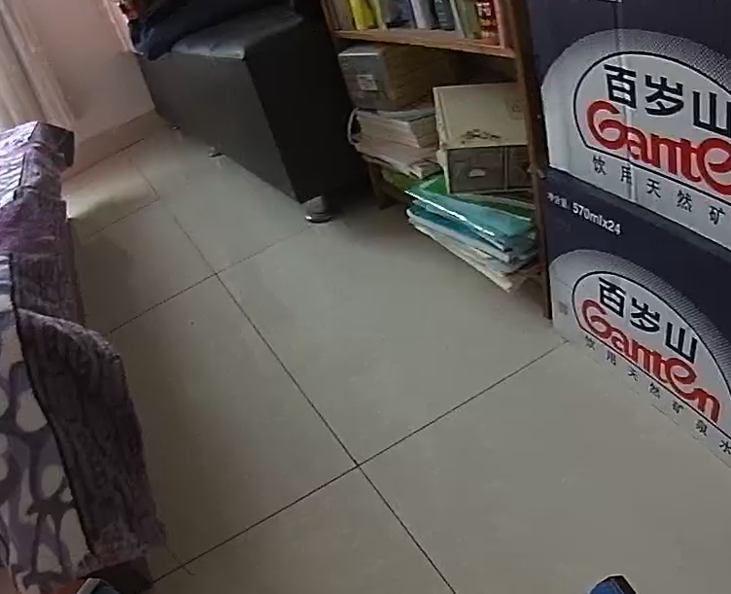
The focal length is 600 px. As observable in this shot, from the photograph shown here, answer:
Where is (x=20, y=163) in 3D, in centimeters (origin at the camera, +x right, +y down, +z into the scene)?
(-63.4, -28.1, 97.8)

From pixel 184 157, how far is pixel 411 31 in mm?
1200

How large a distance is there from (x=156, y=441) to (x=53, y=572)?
381mm

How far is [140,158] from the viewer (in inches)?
79.34

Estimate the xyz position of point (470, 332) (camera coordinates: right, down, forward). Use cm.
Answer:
(14.4, 4.7, 81.4)

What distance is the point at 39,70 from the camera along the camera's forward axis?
187.5 centimetres

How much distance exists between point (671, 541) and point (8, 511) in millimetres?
595

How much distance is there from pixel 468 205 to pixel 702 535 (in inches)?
19.85

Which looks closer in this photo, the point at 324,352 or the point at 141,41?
the point at 324,352

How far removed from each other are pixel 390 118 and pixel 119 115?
164.8 cm

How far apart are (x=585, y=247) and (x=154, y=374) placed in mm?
670

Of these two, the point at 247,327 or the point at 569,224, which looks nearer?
the point at 569,224

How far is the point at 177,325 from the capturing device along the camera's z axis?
3.350 ft

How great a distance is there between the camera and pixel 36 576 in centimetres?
38.9

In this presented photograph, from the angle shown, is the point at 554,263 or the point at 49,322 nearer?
the point at 49,322

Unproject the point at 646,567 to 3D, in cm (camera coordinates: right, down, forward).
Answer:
(27.0, 24.2, 47.9)

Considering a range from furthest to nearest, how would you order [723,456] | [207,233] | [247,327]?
[207,233] → [247,327] → [723,456]

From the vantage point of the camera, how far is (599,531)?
52.6 centimetres

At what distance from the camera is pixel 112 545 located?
0.451 metres

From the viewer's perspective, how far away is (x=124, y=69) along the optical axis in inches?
83.21

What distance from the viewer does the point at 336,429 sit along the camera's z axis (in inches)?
28.52

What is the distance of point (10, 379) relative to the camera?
42.5cm

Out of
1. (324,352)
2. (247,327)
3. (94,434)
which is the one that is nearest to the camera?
(94,434)
